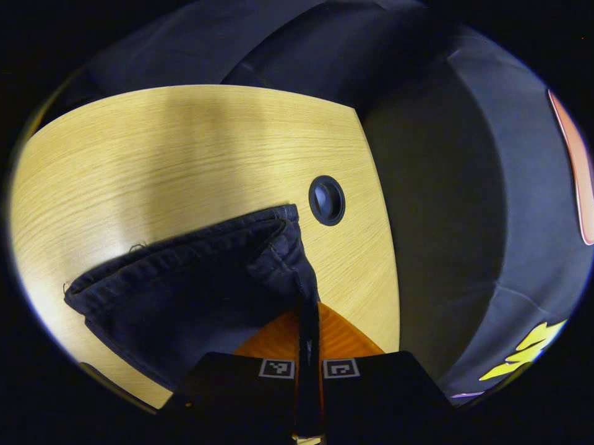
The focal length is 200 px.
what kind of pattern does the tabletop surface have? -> Light wood grain.
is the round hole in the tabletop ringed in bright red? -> No, its ring is black.
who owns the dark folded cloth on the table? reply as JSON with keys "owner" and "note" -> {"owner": null, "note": "can't tell who owns it from the photo"}
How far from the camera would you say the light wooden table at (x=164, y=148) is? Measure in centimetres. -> About 10.6 centimeters.
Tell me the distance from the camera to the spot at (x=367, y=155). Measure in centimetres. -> About 27.9 centimeters.
